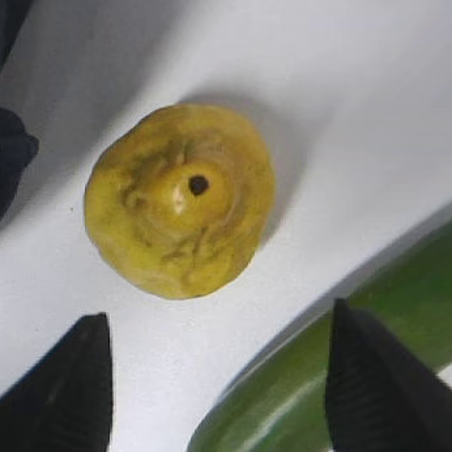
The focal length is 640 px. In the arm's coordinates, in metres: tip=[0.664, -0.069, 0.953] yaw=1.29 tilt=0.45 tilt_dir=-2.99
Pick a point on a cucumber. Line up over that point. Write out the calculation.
Cucumber: at (271, 442)
Going straight down, the gripper lands at: (286, 274)
Gap right in the image ≈ -0.003 m
Gap up in the image ≈ -0.060 m
Image right, in the arm's axes = (cos(yaw), sin(yaw)) = (cos(1.29), sin(1.29)) = (0.277, 0.961)
Image up, in the arm's axes = (-sin(yaw), cos(yaw)) = (-0.961, 0.277)
Move = gap right × image right + gap up × image up = -0.003 × (0.277, 0.961) + (-0.060) × (-0.961, 0.277) = (0.057, -0.020) m
Target = tip + move = (0.664, -0.069) + (0.057, -0.020) = (0.721, -0.089) m
Length of the move = √(0.057² + (-0.020)²) = 0.060 m
Already lined up (within 0.02 m)? 0.060 ≥ 0.02, so no
